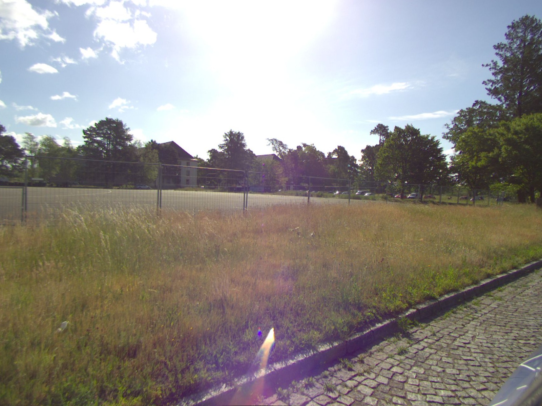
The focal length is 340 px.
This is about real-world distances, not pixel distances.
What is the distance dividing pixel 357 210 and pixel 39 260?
8465 mm

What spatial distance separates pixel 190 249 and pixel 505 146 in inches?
1678

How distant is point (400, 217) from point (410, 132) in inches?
1749

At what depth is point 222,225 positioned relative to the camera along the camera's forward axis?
7338mm

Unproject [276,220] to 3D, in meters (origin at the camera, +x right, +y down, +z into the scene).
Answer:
(0.16, 0.49, 10.07)

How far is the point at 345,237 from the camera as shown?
290 inches

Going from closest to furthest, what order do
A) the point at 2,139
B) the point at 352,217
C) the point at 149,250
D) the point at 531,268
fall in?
the point at 149,250 → the point at 531,268 → the point at 352,217 → the point at 2,139

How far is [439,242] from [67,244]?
727 centimetres

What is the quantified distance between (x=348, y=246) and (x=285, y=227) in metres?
2.92

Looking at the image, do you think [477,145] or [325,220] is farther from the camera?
[477,145]

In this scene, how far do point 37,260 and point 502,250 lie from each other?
958cm

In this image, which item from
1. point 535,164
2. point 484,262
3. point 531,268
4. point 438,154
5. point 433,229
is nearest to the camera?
point 484,262

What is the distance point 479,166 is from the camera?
4433 cm

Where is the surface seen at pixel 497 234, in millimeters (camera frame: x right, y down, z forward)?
(6773, 899, 10310)

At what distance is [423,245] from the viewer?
25.0 ft

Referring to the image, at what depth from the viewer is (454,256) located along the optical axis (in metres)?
6.99

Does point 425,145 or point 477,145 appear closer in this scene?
point 477,145

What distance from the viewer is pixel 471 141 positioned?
4616cm

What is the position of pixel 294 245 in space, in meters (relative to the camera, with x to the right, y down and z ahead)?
(0.44, 0.76, 6.34)

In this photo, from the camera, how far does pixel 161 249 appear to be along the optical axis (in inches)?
211

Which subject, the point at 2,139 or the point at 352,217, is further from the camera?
the point at 2,139

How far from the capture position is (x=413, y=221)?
34.9ft

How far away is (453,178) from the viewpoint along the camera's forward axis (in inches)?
1849
